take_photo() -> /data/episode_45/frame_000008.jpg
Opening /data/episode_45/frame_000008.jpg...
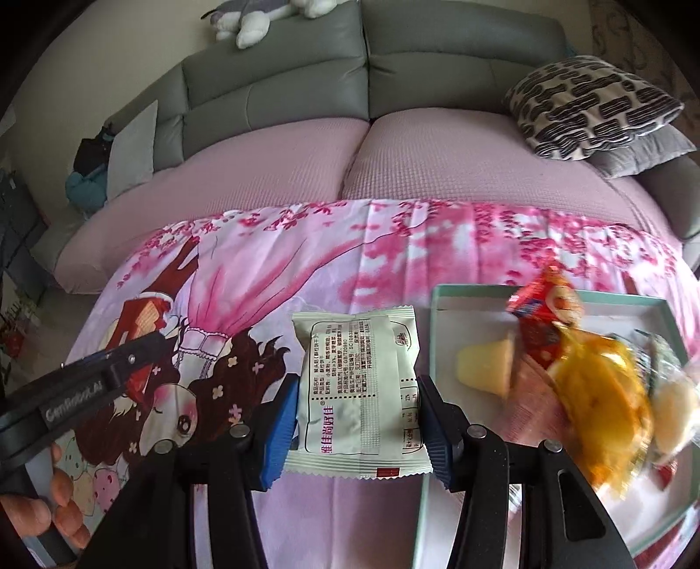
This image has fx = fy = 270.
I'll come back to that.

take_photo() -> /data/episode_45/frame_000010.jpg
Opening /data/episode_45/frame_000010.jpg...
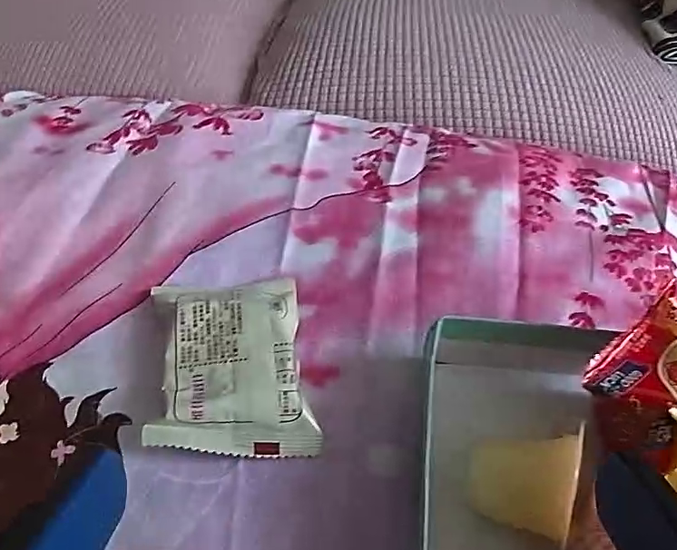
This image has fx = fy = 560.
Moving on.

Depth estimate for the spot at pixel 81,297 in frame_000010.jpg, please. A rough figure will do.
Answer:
9 inches
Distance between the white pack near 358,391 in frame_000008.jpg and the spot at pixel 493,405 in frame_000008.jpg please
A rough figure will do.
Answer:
5 inches
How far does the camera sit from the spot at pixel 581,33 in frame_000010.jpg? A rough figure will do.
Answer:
18 inches
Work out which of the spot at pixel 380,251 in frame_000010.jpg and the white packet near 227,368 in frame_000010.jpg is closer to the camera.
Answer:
the white packet near 227,368 in frame_000010.jpg
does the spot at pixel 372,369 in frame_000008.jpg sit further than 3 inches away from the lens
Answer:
yes
